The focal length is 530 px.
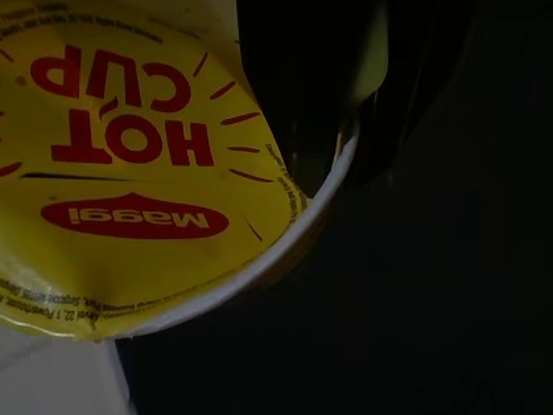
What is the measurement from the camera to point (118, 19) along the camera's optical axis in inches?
5.14

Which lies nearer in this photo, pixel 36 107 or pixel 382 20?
pixel 382 20

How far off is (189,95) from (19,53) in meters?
0.04

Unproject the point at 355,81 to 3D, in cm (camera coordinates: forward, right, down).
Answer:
(7.2, 1.1, -1.7)

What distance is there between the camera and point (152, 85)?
0.13 m

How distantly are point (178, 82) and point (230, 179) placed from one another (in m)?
0.03

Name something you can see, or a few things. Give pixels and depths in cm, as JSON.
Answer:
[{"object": "Maggi Hot Cup noodle cup", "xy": [100, 172], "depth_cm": 11.2}]

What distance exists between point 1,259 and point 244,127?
0.06 m

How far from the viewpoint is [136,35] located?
13.2cm

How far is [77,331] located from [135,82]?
64 millimetres

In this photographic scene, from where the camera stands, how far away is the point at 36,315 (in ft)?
0.28

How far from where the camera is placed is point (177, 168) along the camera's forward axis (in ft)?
0.39

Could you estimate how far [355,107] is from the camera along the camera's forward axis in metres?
0.08

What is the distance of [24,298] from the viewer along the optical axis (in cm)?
8.8

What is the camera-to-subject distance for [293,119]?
0.262 ft

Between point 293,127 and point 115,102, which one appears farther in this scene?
point 115,102

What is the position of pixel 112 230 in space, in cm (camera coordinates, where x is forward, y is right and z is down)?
(10.2, -3.2, 0.5)
